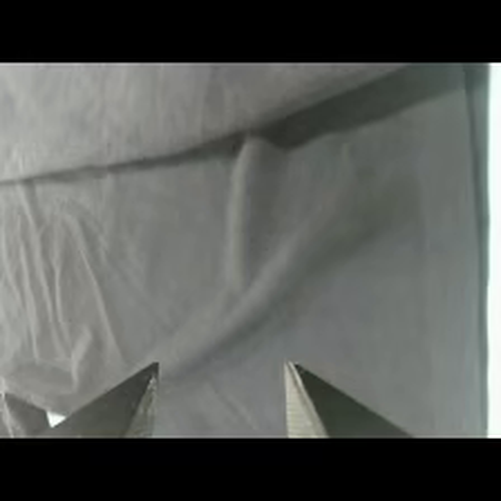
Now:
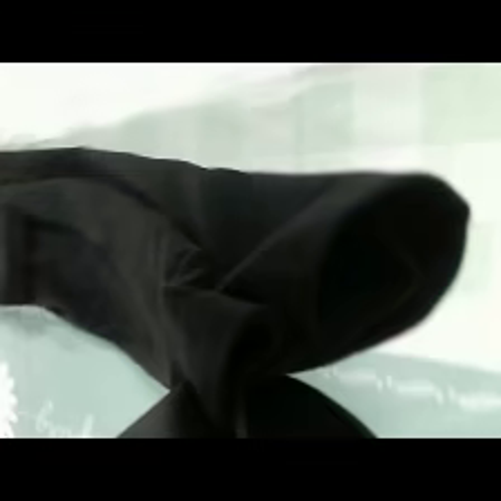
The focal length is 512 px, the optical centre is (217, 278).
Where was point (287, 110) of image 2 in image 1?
out of view
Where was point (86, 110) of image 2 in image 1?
out of view
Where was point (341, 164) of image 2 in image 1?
out of view
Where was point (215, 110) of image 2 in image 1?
out of view
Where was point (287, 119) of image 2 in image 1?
out of view
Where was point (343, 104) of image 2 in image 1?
out of view
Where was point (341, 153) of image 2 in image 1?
out of view
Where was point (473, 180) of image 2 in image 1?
out of view
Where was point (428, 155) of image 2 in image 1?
out of view
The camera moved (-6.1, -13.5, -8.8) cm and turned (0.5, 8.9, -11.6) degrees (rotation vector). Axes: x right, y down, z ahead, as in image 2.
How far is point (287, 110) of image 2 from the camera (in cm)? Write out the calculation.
Match in image 1: out of view, so can't triangulate
Depth by eye ≈ 32.6 cm
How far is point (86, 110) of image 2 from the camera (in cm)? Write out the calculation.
Match in image 1: out of view, so can't triangulate
Depth by eye ≈ 44.4 cm
